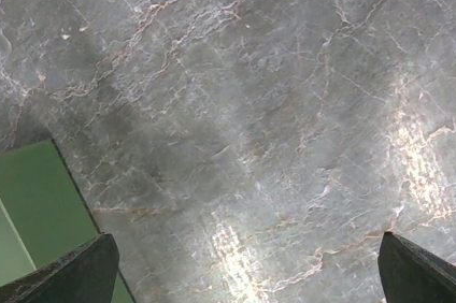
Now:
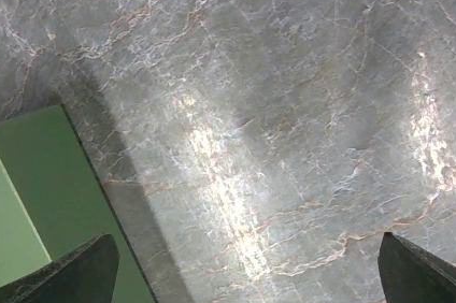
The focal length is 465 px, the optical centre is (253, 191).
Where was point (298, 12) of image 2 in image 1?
[265, 47]
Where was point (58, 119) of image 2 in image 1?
[49, 153]
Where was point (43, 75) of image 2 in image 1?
[34, 113]
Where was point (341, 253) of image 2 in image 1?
[318, 267]
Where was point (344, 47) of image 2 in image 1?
[308, 77]
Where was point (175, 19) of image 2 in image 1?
[154, 58]
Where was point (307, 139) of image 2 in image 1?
[279, 161]
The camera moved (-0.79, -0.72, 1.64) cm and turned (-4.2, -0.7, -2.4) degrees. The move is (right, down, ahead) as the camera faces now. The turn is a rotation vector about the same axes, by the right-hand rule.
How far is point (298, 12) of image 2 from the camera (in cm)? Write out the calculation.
In image 1: (265, 47)
Lens distortion: small
Corrected for the turn = (265, 47) rotated by (4.2, 0.7, 2.4) degrees = (278, 9)
Disparity in x = 278 - 298 = -20 px
Pixels from centre = 278 - 253 = 25 px
Depth = (focal length * move right - pixels from centre * move ahead) / disparity = (465 * (-0.79) - 25 * 1.64) / (-20) = (-367.35 - 41) / (-20) = -408.35 / (-20) = 20.4 cm
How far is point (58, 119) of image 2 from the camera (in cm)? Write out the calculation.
In image 1: (49, 153)
Lens distortion: small
Corrected for the turn = (49, 153) rotated by (4.2, 0.7, 2.4) degrees = (56, 110)
Disparity in y = 110 - 119 = -9 px, too small to triangulate
Depth by eye ~ 22.4 cm
